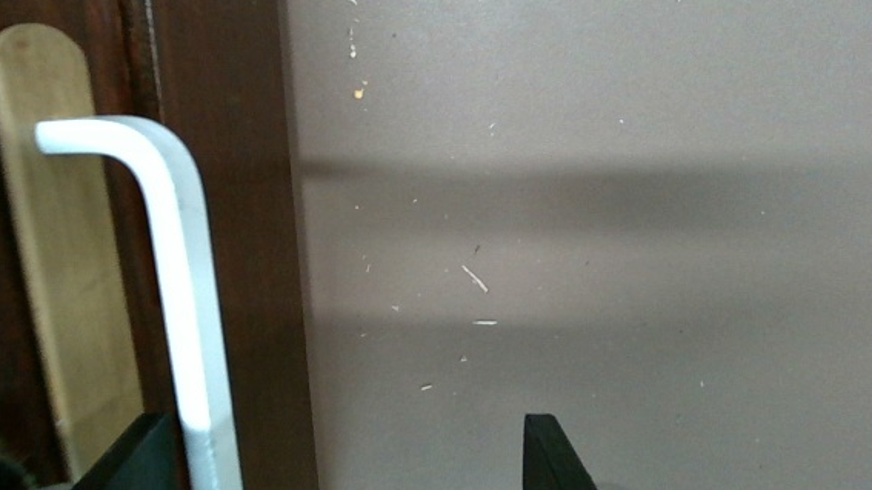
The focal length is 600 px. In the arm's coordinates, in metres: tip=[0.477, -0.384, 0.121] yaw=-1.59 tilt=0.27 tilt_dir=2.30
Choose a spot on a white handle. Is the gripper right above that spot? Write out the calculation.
White handle: at (156, 155)
Spot straight below the gripper: (416, 261)
Error right in the image ≈ -0.036 m
Error up in the image ≈ 0.080 m
Image right, in the arm's axes = (cos(yaw), sin(yaw)) = (cos(-1.59), sin(-1.59)) = (-0.019, -1.000)
Image up, in the arm's axes = (-sin(yaw), cos(yaw)) = (1.000, -0.019)
Move = error right × image right + error up × image up = -0.036 × (-0.019, -1.000) + 0.080 × (1.000, -0.019) = (0.081, 0.034) m
Target = tip + move = (0.477, -0.384) + (0.081, 0.034) = (0.558, -0.350) m
Length of the move = √(0.081² + 0.034²) = 0.088 m
Lined up (within 0.02 m)? 0.088 ≥ 0.02, so no
